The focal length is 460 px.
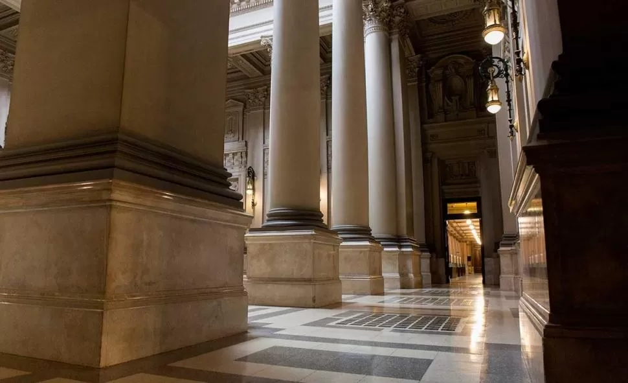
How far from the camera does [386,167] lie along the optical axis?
47.1 feet

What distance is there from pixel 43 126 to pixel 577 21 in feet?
13.6

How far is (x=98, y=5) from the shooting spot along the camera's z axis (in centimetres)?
405

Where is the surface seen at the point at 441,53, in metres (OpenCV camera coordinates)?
(5.92, -6.42, 21.56)

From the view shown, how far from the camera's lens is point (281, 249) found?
764cm

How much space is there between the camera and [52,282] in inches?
140

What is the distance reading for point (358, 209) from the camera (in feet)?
36.5

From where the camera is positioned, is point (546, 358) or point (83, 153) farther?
point (83, 153)

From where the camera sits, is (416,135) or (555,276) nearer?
(555,276)

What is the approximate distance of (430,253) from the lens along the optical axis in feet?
62.7

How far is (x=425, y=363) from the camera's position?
331cm

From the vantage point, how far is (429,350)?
3.83 metres

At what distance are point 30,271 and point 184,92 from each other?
205cm

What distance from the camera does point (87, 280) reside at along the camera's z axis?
11.2ft

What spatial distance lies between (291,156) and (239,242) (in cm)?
322

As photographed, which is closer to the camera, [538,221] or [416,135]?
[538,221]

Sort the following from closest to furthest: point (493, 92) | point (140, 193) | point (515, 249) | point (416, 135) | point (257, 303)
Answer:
point (140, 193)
point (257, 303)
point (493, 92)
point (515, 249)
point (416, 135)

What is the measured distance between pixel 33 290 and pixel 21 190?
82 centimetres

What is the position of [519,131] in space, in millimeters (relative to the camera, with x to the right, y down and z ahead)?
(4300, -1260, 9695)

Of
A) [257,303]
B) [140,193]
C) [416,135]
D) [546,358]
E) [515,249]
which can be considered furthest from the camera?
[416,135]

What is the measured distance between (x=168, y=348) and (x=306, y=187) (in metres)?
4.52

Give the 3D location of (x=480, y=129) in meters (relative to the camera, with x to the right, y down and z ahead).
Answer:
(7.40, -2.77, 20.64)

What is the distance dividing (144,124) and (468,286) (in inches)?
546
